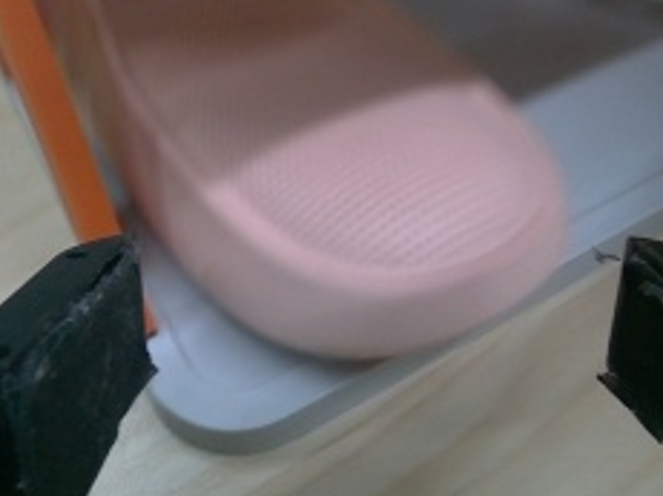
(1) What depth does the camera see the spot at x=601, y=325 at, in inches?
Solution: Depth: 6.3 in.
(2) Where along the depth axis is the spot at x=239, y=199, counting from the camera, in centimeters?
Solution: The spot at x=239, y=199 sits about 12.6 cm away.
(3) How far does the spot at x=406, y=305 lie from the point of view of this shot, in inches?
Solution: It's 4.7 in away.
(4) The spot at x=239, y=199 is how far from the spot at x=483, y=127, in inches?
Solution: Somewhere around 2.3 in.
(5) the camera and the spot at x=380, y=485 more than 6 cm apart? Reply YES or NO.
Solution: YES.
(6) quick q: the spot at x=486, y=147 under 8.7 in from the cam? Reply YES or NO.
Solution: YES.
